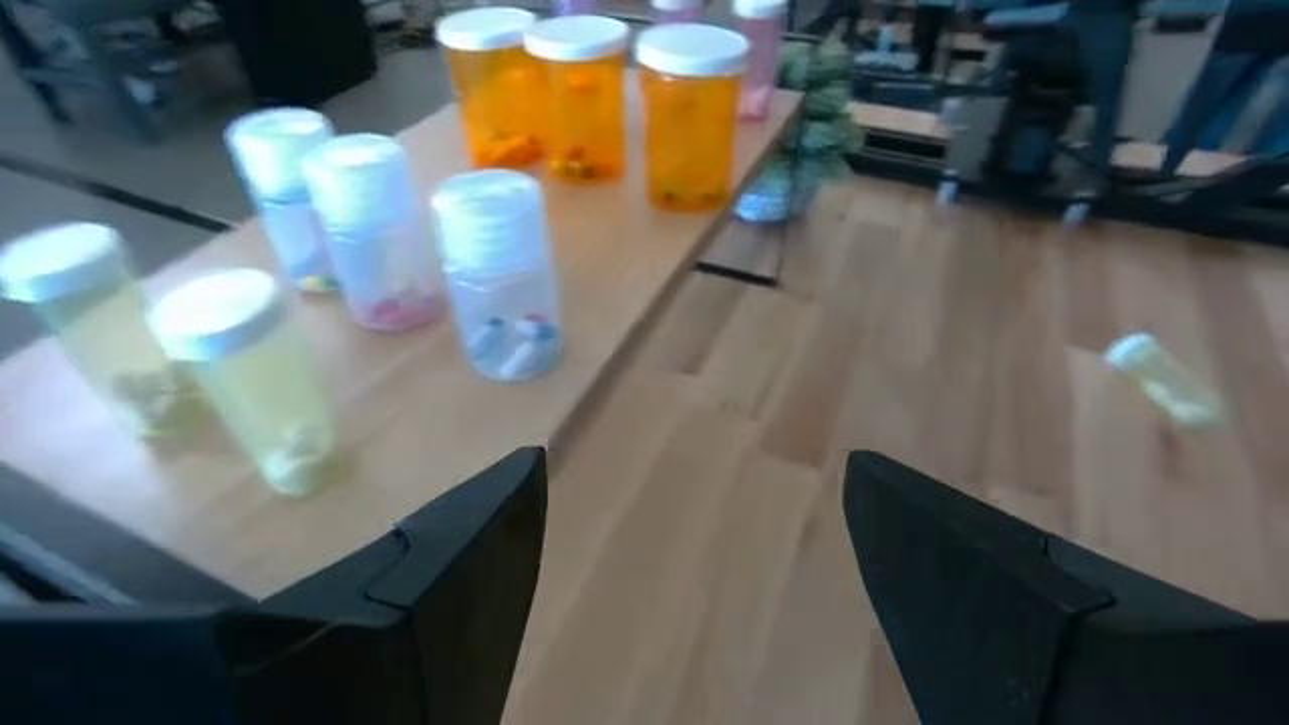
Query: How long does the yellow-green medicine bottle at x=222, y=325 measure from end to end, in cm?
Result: about 5.9 centimetres
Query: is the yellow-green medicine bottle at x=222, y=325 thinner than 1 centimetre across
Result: no
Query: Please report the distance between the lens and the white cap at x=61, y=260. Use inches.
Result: about 6.6 inches
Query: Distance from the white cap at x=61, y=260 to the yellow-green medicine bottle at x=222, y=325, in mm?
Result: about 62 millimetres
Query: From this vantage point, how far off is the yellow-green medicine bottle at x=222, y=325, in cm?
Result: about 14.5 centimetres
